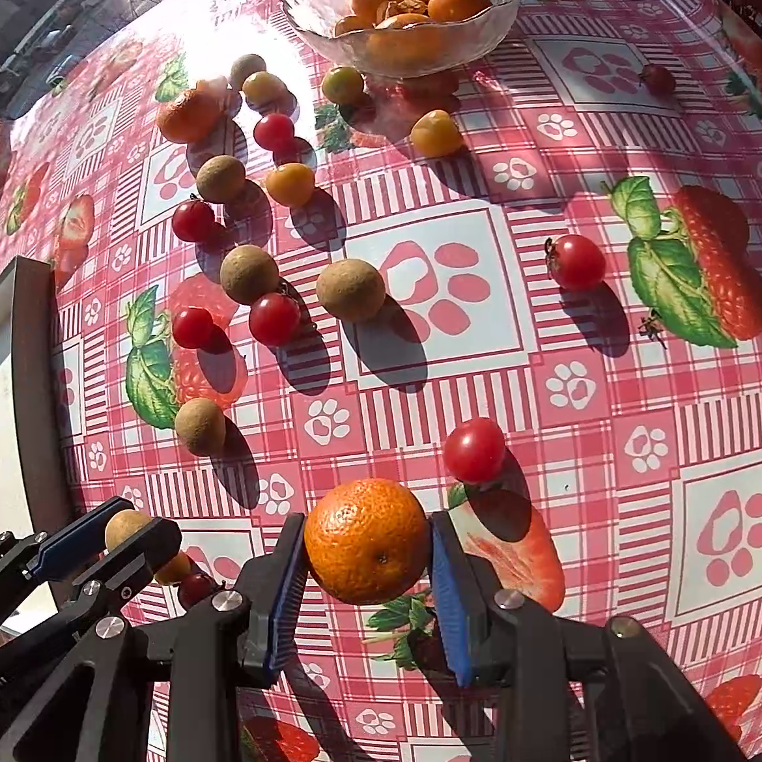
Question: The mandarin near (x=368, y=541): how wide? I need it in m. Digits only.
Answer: 0.034

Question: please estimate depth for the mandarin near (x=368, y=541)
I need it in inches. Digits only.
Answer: 3.8

